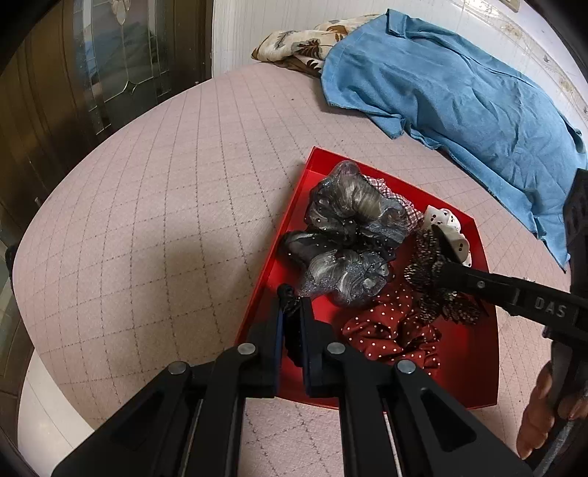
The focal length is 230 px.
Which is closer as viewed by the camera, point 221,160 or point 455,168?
point 221,160

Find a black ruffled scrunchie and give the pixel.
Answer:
[426, 273]

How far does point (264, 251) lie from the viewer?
0.629ft

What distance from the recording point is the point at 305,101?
15.41 inches

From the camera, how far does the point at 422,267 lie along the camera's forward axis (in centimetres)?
16.8

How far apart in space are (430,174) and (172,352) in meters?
0.434

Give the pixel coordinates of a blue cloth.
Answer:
[459, 92]

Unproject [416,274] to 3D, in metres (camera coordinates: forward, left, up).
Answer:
(0.167, -0.104, -0.023)

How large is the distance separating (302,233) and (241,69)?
608 millimetres

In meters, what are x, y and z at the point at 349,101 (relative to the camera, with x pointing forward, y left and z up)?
(0.390, -0.120, 0.302)

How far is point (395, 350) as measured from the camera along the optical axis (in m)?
0.126

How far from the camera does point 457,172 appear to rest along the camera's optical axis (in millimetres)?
371

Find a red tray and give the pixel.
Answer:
[265,294]

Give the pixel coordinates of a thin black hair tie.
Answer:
(289,297)

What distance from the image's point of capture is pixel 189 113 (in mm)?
326

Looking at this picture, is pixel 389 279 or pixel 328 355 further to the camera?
pixel 389 279

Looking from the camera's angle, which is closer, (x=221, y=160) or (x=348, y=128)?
(x=221, y=160)

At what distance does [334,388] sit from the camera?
6.5 centimetres

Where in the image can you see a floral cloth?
[294, 44]

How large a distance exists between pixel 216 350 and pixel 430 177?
394 mm

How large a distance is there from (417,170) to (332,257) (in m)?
0.290

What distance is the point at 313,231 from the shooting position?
162 mm
